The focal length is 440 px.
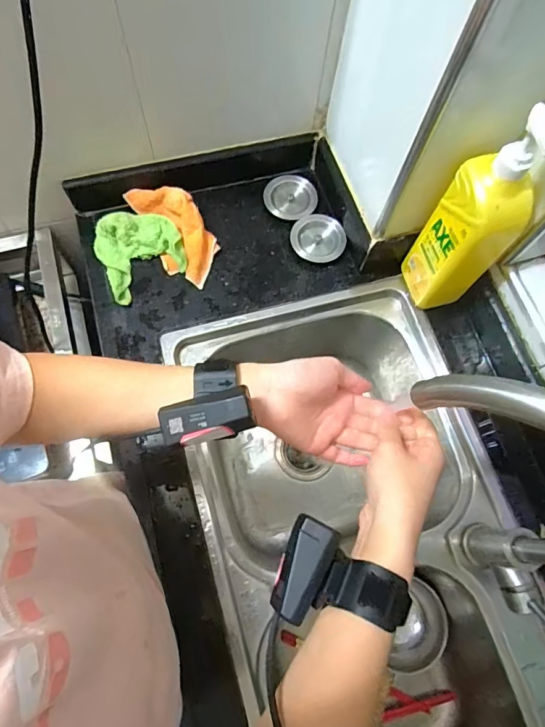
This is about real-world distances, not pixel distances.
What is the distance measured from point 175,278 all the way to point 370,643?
20.83 inches

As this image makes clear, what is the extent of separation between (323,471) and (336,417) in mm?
410

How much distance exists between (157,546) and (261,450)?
283mm

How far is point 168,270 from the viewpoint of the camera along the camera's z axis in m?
0.659

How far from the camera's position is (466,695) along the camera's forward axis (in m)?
0.686

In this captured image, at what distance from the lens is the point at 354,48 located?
57.6 cm

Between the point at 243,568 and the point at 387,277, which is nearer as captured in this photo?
the point at 243,568

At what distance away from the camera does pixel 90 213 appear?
68.6 centimetres

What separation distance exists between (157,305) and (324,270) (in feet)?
0.849

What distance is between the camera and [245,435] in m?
0.797

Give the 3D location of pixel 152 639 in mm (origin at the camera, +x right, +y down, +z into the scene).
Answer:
(-101, 230, 355)

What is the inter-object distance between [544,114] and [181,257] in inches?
18.18

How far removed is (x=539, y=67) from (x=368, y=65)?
0.212 metres

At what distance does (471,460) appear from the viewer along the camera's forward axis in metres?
0.629

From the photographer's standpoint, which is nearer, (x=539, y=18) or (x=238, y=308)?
(x=539, y=18)

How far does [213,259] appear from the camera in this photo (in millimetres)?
666

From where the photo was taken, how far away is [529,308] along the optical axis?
0.588 meters

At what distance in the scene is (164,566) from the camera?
53.2cm

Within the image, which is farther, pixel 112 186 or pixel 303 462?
pixel 303 462

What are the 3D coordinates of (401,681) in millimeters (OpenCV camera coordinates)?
(205, 507, 684)

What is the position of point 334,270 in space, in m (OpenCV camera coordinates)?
(0.094, -0.143, 0.676)
